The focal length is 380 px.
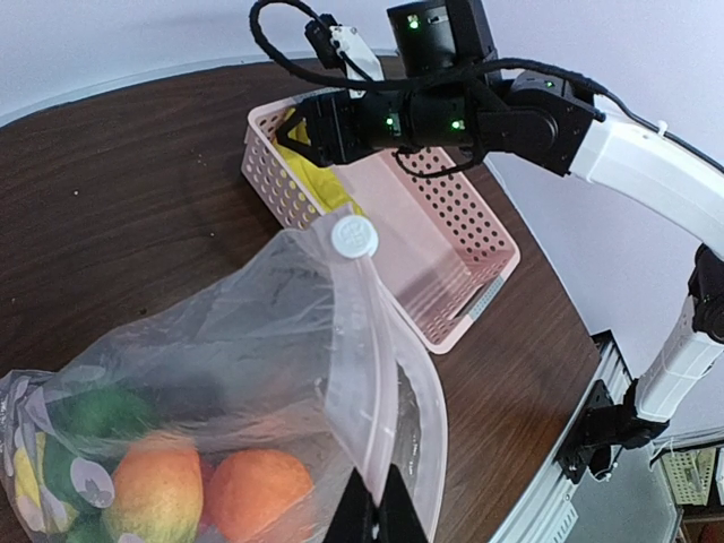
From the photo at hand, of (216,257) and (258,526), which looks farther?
(216,257)

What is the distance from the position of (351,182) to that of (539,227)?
0.404 metres

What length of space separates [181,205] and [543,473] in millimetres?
559

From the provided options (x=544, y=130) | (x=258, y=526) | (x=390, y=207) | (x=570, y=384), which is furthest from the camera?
(x=570, y=384)

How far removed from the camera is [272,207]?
1.273 ft

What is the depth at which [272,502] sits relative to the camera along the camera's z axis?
0.196 meters

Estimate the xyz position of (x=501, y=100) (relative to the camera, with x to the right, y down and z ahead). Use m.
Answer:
(0.089, -0.126, 0.231)

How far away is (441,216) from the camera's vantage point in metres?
0.496

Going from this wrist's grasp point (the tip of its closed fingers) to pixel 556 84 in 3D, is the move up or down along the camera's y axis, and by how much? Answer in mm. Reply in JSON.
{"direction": "up", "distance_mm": 193}

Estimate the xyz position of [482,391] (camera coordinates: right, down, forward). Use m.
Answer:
(0.137, 0.135, 0.446)

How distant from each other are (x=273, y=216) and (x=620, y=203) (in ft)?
1.823

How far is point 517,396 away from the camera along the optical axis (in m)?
0.472

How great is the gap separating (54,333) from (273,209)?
250mm

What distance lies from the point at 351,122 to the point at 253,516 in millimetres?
308

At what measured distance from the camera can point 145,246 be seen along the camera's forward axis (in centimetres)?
31.5

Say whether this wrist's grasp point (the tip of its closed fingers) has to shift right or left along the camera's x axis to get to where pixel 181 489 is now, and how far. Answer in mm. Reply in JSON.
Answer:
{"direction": "left", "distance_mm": 111}

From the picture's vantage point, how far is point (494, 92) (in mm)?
239

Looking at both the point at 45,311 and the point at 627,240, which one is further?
the point at 627,240

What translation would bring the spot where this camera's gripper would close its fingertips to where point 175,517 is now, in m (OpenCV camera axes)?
(-0.115, 0.083, 0.079)

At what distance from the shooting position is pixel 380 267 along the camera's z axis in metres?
0.437

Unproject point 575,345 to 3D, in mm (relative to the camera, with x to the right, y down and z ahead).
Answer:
(348, 107, 583)

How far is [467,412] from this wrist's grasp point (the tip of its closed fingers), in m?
0.362

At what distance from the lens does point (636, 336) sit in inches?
24.08

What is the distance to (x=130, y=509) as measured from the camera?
165 millimetres

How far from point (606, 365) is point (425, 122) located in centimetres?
59.6

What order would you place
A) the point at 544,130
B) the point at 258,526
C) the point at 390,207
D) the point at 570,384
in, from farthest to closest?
the point at 570,384
the point at 390,207
the point at 544,130
the point at 258,526

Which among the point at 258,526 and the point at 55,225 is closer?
the point at 258,526
